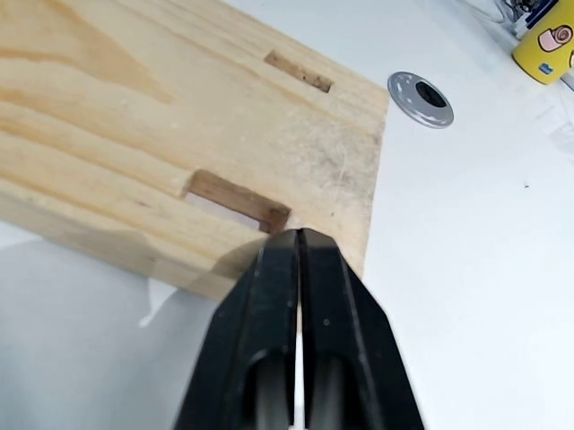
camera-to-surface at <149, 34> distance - 123 mm
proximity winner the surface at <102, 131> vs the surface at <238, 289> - the surface at <238, 289>
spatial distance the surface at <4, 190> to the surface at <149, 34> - 90 mm
